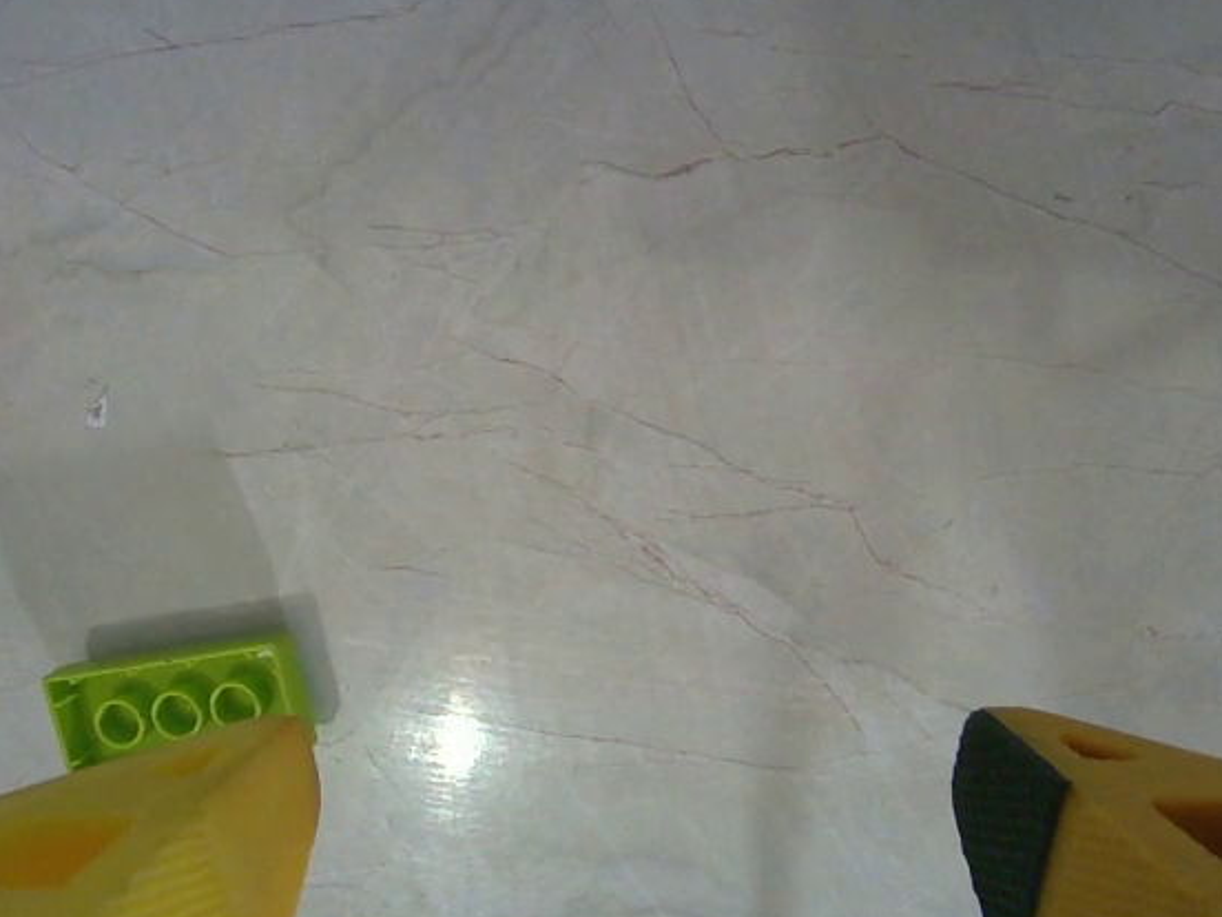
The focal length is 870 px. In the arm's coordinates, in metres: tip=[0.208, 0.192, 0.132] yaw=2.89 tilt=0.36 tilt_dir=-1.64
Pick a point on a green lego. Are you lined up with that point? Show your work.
Green lego: at (129, 705)
Where the gripper would land: (667, 525)
Error right in the picture ≈ -0.136 m
Error up in the picture ≈ -0.045 m
Picture right, in the arm's axes = (cos(yaw), sin(yaw)) = (cos(2.89), sin(2.89)) = (-0.969, 0.249)
Picture up, in the arm's axes = (-sin(yaw), cos(yaw)) = (-0.249, -0.969)
Move = error right × picture right + error up × picture up = -0.136 × (-0.969, 0.249) + (-0.045) × (-0.249, -0.969) = (0.143, 0.010) m
Target = tip + move = (0.208, 0.192) + (0.143, 0.010) = (0.351, 0.202) m
Distance to move = √(0.143² + 0.010²) = 0.143 m
Lined up (within 0.02 m)? 0.143 ≥ 0.02, so no
